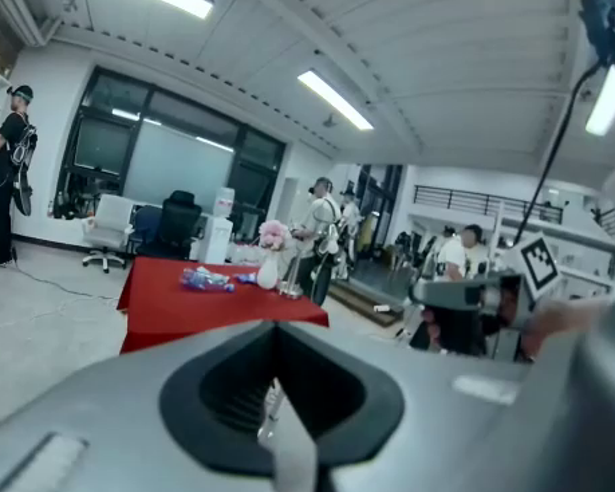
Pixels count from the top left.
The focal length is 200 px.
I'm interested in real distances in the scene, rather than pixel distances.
the spot at (409, 54) to the spot at (385, 114) dist	0.89m
distance camera to the spot at (346, 126)	3.20m
the spot at (190, 132) depth	2.55m
dist the spot at (190, 132) to the spot at (346, 126)	2.65m
range to the spot at (256, 255)	3.61m
